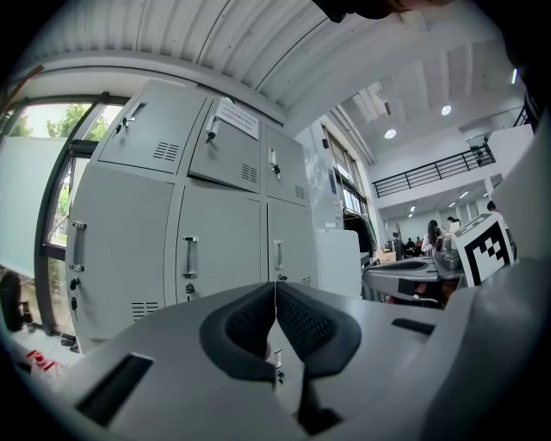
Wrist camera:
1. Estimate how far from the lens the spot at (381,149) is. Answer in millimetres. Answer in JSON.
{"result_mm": 5022}
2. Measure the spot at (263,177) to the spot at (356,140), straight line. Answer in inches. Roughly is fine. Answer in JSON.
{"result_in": 244}
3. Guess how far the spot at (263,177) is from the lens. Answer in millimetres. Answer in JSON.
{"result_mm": 523}
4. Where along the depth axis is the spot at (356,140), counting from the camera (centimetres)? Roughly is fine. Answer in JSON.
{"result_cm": 453}
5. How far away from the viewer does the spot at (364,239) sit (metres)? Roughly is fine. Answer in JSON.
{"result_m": 1.96}
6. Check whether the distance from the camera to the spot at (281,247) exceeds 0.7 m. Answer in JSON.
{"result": false}
